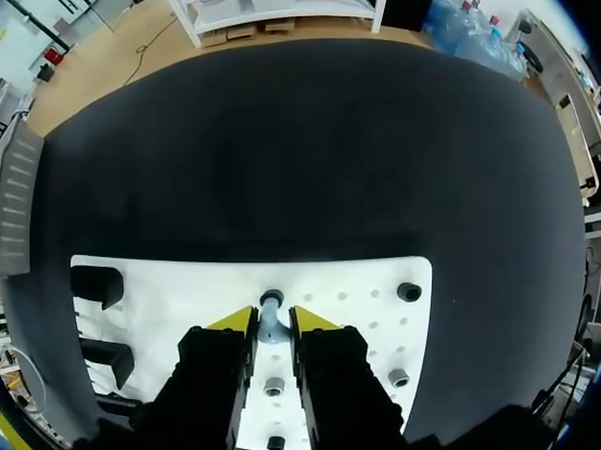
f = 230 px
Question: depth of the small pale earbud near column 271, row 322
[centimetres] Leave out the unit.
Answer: 9.5

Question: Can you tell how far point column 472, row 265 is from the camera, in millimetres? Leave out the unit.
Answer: 132

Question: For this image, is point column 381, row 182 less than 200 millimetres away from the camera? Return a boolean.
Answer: True

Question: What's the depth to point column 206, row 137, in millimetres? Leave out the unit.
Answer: 149

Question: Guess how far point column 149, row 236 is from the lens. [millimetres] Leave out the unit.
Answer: 141

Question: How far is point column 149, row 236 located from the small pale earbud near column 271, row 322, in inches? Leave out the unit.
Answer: 4.5

